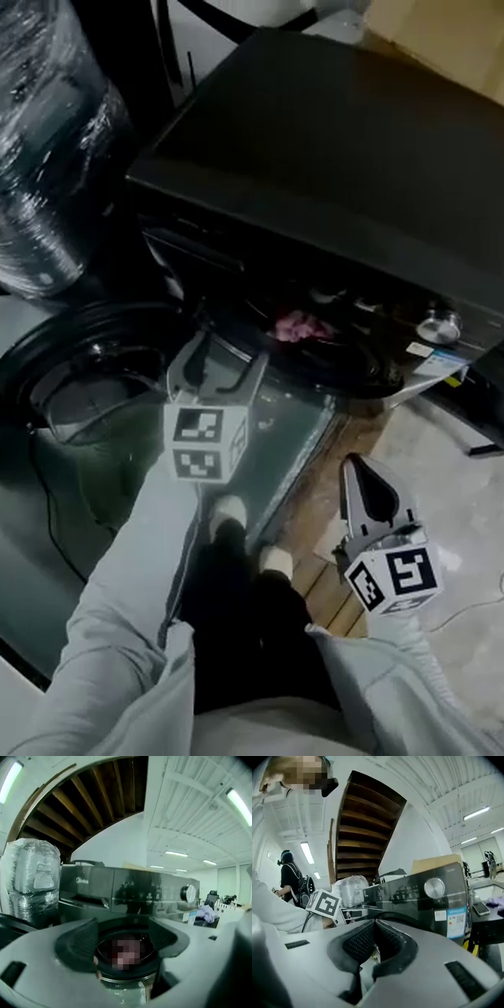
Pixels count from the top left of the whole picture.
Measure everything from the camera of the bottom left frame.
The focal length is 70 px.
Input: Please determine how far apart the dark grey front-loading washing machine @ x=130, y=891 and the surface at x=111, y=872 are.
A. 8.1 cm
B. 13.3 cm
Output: A
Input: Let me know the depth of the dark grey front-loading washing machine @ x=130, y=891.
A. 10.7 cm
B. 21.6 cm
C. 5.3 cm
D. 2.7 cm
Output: B
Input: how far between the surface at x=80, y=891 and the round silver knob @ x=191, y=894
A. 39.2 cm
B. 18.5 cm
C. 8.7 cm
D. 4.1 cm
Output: A
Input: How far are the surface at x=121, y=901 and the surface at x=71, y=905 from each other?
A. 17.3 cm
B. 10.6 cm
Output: A
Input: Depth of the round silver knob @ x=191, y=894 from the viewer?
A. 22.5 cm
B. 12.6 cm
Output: A
